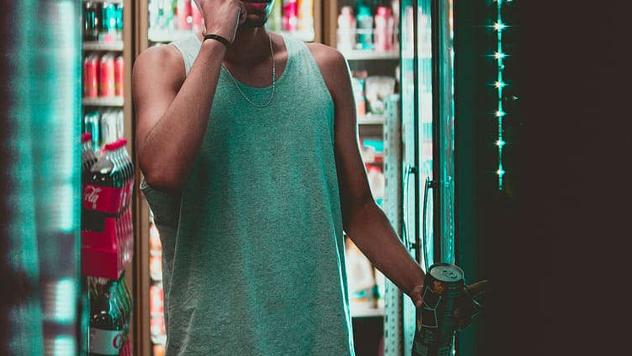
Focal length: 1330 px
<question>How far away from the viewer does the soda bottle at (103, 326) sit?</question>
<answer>294.0 cm</answer>
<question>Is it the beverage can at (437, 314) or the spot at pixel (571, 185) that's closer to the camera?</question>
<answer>the spot at pixel (571, 185)</answer>
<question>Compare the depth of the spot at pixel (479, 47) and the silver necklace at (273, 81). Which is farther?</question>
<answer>the spot at pixel (479, 47)</answer>
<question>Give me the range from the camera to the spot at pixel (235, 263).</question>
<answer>194.5 cm</answer>
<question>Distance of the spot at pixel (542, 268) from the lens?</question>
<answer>177.5 cm</answer>
